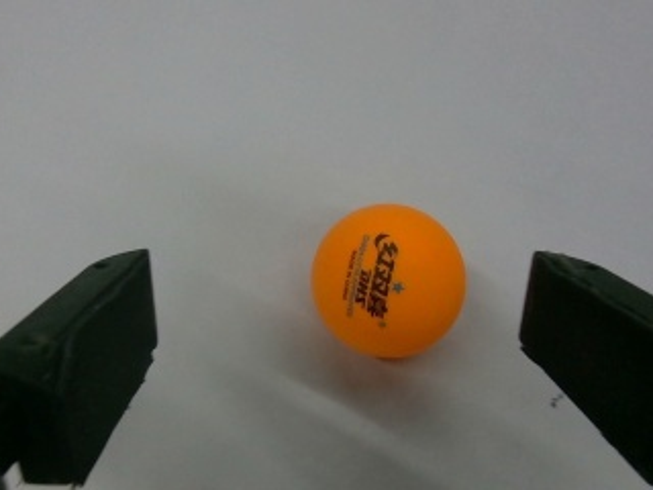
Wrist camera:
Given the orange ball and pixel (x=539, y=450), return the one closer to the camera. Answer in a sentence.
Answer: The orange ball is nearer.
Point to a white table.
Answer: (x=278, y=101)
